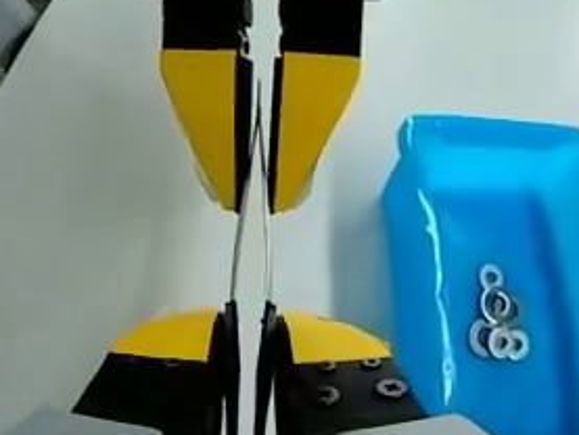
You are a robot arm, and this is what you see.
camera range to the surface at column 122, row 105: 23.3 cm.
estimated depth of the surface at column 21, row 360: 16.4 cm.
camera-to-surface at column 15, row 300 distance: 17.5 cm.
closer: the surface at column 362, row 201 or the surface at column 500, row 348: The surface at column 500, row 348.
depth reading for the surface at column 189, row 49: 10.6 cm.
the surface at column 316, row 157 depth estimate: 11.8 cm.
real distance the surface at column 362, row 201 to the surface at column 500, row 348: 10.4 cm.
